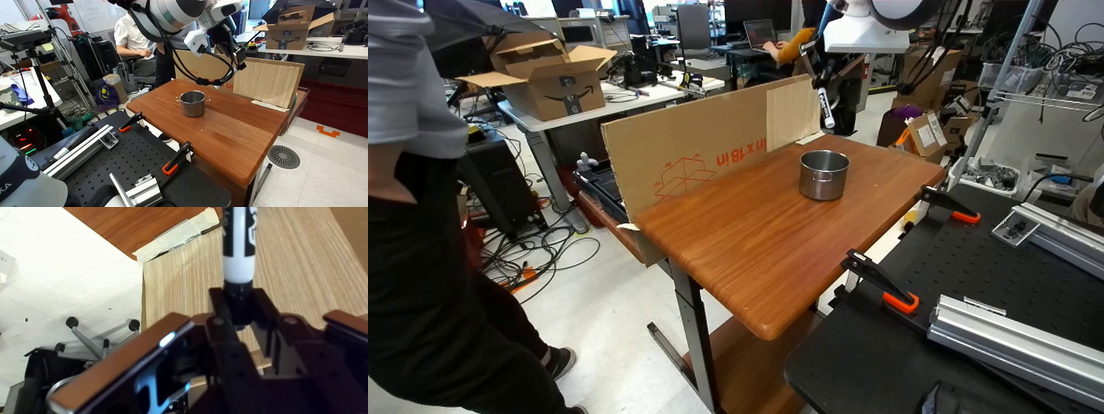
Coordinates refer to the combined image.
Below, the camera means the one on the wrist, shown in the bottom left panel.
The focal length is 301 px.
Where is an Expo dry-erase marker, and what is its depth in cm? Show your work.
Pixel: (239, 208)
Edges: (222, 225), (256, 225)
Apparent size = 256 - 222 = 34 px
True size ≈ 1.7 cm
Distance from the camera = focal length * true size / apparent size = 301 * 1.7 / 34 = 15.0 cm
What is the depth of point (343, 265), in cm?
24.2
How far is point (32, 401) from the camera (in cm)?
168.4
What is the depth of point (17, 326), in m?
1.76
